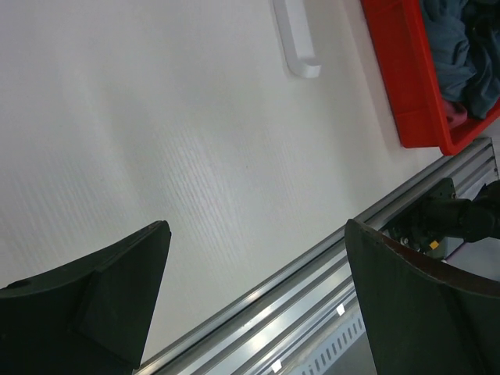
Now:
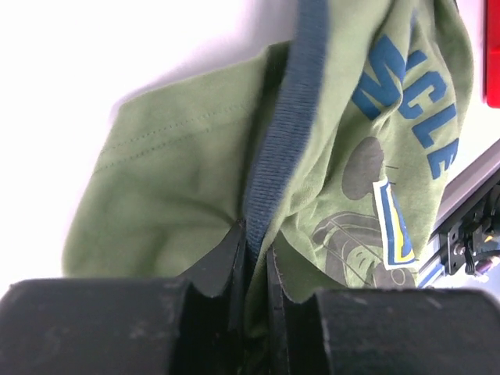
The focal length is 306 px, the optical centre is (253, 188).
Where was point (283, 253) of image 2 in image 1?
on the gripper
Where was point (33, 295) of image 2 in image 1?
on the gripper
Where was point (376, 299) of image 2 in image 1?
on the gripper
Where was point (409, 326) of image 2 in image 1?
on the gripper
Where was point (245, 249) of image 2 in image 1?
on the gripper
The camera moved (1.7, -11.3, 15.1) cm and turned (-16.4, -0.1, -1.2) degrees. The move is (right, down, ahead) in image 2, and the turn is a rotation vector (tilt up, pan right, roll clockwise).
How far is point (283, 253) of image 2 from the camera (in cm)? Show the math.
In image 1: it moves with the camera, so can't triangulate
Depth ≈ 10.0 cm
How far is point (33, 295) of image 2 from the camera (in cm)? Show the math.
In image 1: it moves with the camera, so can't triangulate
Depth ≈ 3.4 cm
